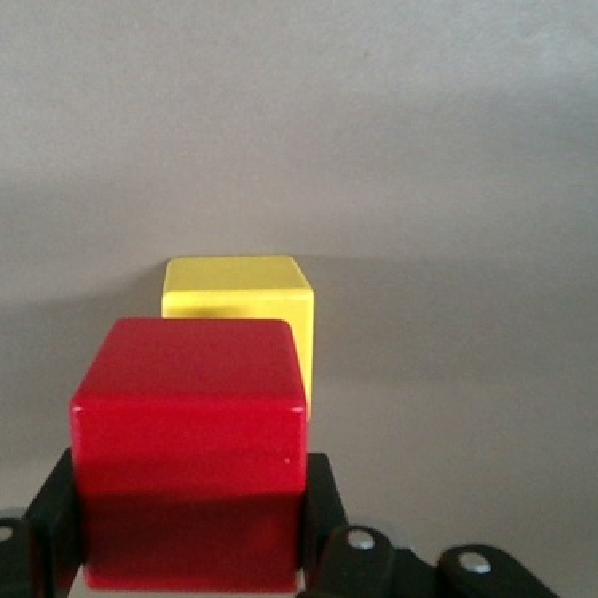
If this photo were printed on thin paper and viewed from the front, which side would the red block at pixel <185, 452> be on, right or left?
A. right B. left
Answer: B
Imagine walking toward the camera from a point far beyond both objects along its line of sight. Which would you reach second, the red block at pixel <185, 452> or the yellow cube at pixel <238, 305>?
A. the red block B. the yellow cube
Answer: A
